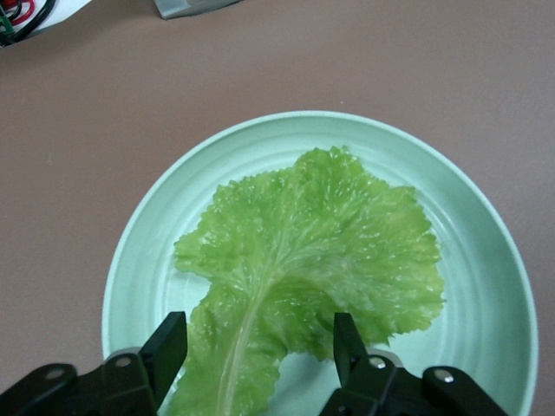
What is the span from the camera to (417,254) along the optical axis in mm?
160

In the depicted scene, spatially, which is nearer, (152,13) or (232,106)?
(232,106)

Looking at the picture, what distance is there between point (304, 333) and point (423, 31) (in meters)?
0.226

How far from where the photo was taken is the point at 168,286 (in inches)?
6.90

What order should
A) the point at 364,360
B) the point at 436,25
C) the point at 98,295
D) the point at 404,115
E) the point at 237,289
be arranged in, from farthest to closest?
the point at 436,25, the point at 404,115, the point at 98,295, the point at 237,289, the point at 364,360

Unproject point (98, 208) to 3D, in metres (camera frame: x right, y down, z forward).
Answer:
(-0.111, -0.002, 0.205)

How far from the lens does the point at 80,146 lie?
0.719 feet

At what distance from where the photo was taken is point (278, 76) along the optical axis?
233mm

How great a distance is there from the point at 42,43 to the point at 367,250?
0.277 m

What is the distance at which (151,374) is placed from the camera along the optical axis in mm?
117

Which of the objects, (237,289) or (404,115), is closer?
(237,289)

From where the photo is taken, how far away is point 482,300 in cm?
16.6

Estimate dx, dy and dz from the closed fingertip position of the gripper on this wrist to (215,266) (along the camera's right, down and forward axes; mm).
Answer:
(-22, -35, 5)

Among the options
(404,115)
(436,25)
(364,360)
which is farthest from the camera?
(436,25)

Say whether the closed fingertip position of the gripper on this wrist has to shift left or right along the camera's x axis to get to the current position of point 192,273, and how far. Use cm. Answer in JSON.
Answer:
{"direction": "left", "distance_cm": 3.6}

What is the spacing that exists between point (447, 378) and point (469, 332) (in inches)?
3.00

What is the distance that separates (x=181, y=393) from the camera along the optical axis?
147 mm

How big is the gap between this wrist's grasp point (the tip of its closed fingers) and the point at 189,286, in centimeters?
4.6

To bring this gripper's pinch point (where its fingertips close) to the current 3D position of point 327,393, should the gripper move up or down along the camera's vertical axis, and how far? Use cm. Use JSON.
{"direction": "down", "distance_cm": 2.6}

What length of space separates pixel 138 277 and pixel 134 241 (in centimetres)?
1.8

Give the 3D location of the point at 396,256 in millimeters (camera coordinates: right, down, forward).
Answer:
(56, 22, 160)

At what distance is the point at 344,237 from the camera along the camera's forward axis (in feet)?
0.543

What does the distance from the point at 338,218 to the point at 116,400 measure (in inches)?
4.68

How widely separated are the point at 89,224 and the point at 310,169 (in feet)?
0.446

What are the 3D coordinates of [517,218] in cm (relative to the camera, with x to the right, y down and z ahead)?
(13.8, 0.4, 19.4)

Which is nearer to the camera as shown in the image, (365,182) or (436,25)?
(365,182)

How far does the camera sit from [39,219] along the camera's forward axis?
20.3cm
